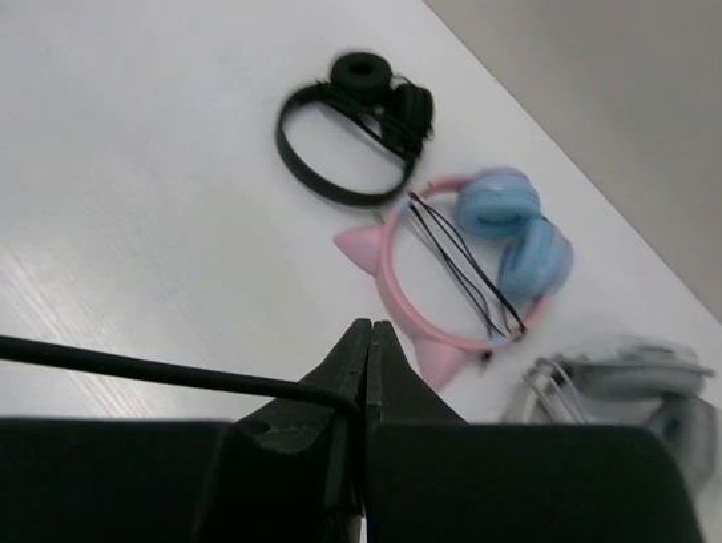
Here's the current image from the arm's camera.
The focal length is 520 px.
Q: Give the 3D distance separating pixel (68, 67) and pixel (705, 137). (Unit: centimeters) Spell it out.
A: sixty-four centimetres
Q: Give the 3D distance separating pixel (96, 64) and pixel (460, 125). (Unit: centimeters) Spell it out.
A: thirty-nine centimetres
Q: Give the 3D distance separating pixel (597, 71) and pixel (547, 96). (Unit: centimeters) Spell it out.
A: seven centimetres
